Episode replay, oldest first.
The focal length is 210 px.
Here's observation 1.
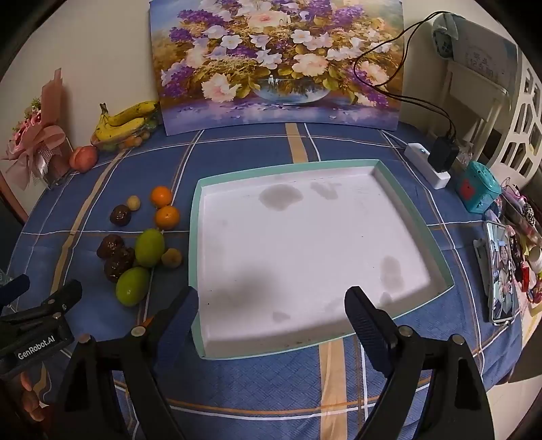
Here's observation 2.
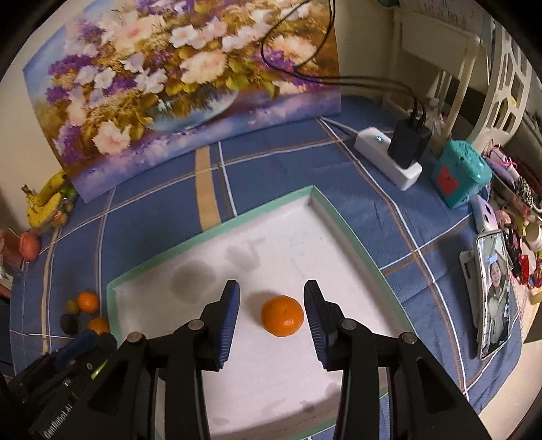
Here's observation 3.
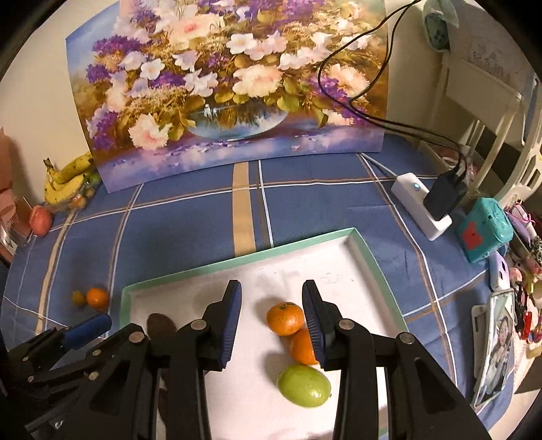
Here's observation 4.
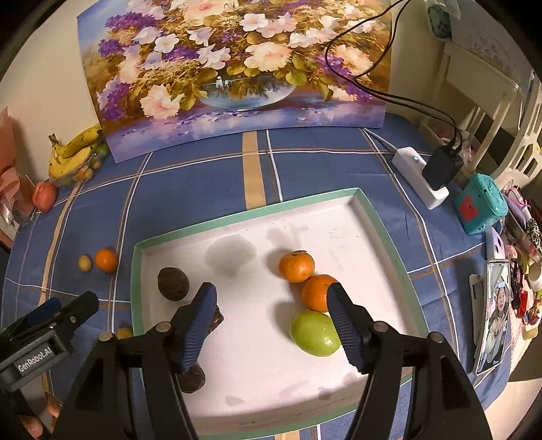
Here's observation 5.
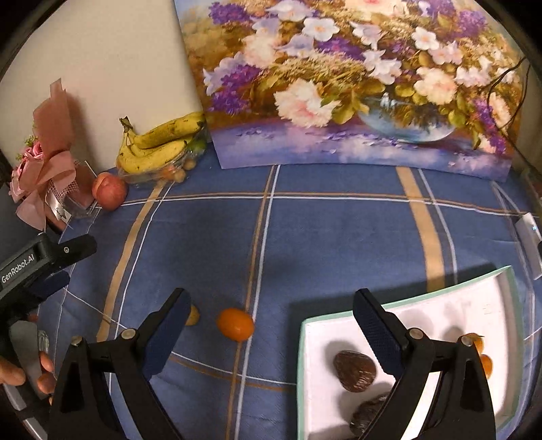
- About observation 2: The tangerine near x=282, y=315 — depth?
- around 16.9 cm
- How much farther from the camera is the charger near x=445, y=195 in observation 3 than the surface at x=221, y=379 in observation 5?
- 2.9 cm
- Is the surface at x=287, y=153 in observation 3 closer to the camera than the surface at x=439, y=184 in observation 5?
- no
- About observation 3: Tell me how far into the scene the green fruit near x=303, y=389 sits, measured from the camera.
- around 13.4 cm
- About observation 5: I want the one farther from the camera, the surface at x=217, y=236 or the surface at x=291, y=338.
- the surface at x=217, y=236
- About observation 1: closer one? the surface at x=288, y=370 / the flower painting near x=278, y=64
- the surface at x=288, y=370
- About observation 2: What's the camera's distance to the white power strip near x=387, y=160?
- around 25.8 cm
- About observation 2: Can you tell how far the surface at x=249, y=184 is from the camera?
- around 27.9 cm
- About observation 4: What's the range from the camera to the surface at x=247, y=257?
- around 23.4 cm
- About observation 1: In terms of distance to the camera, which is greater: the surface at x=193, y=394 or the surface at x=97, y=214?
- the surface at x=97, y=214
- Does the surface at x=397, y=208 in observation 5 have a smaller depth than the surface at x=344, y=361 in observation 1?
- no
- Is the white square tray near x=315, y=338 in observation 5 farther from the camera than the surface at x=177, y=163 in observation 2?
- no
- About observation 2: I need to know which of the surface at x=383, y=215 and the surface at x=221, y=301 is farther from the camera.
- the surface at x=383, y=215
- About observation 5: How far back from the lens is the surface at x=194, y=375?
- around 17.7 cm
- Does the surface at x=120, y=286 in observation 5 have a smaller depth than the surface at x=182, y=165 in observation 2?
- yes
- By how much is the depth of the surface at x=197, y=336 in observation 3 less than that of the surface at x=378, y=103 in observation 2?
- 32.5 cm
